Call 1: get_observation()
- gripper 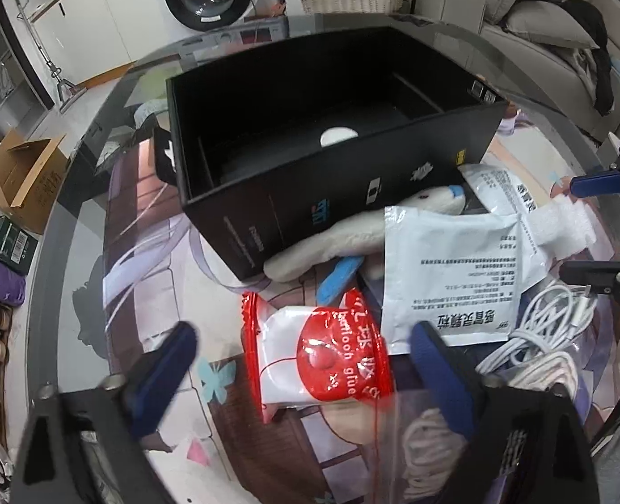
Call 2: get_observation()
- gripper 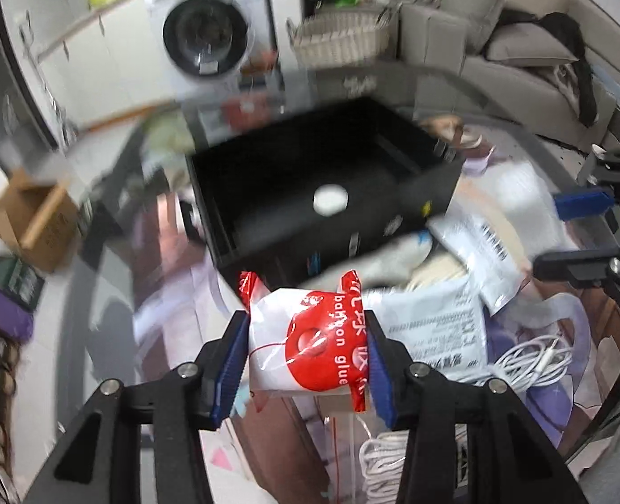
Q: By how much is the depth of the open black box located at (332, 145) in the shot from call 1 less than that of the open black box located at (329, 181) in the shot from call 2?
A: 16.0 centimeters
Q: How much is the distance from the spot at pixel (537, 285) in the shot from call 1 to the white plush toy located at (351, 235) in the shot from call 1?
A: 13.9 centimeters
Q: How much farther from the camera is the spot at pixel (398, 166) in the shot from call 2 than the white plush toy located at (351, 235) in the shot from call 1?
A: 10.1 centimeters
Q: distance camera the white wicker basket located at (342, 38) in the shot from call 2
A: 79.9 centimeters
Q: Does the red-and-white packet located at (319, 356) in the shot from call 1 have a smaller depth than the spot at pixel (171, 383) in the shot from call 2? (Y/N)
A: N
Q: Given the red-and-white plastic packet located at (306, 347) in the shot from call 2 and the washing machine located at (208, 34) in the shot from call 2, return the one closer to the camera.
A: the red-and-white plastic packet
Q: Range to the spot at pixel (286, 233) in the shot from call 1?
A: 12.5 centimeters
